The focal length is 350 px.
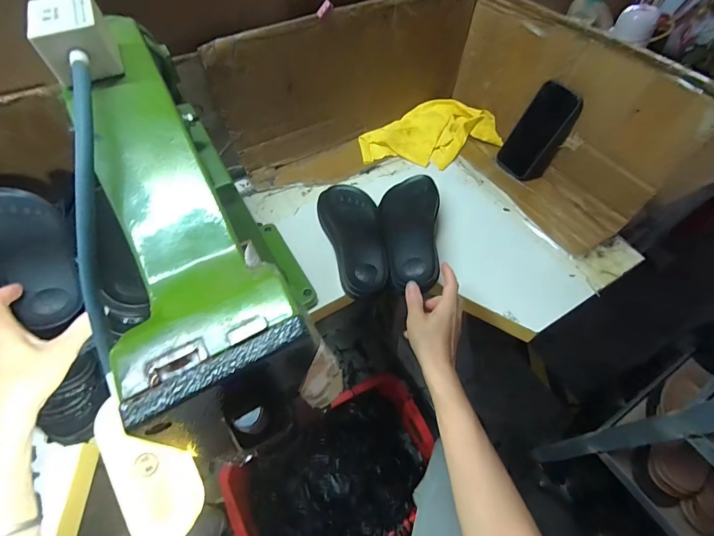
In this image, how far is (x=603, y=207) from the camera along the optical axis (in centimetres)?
62.9

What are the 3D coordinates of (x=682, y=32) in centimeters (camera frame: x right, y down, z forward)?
(99.3, -71.7, 106.0)

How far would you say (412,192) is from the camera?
0.62 metres

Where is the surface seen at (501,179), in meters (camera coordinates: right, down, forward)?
(0.296, -0.181, 0.712)

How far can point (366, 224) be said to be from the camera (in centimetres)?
57.7

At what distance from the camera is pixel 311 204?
66.5cm

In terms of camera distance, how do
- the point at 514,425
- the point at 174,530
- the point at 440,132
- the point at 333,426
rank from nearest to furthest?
the point at 174,530 → the point at 440,132 → the point at 333,426 → the point at 514,425

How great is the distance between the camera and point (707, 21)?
1.03 m

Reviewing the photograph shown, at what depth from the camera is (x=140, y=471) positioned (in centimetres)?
17.3

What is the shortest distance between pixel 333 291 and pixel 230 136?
1.165 feet

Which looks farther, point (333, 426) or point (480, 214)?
point (333, 426)

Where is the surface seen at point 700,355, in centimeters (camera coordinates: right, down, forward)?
(81.7, 20.8, 82.5)

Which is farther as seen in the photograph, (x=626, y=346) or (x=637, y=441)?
(x=626, y=346)

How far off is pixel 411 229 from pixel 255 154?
0.36 m

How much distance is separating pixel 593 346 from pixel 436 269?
124.5 centimetres

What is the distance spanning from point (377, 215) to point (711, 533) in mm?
798

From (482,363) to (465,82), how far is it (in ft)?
3.10

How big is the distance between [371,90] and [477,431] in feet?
2.17

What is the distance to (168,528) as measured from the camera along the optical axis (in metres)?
0.17

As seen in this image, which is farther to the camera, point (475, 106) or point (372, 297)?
point (372, 297)

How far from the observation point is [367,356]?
132.4 cm

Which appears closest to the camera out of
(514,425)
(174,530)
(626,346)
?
(174,530)

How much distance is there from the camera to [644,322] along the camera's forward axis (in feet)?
4.16
